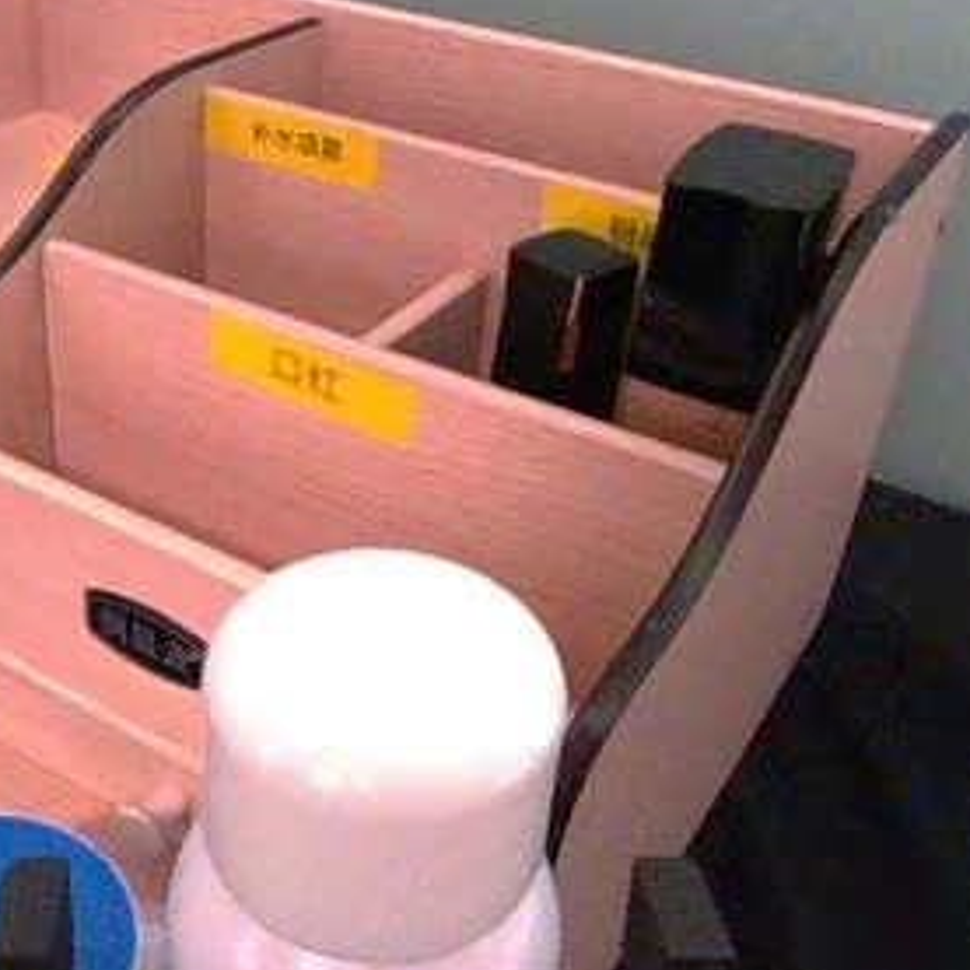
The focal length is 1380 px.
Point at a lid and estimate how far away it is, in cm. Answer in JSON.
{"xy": [383, 691], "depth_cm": 12.5}
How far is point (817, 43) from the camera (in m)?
0.39
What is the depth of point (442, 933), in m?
0.13
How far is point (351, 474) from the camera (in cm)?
28.2
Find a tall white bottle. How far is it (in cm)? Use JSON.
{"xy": [358, 887], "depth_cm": 12.6}
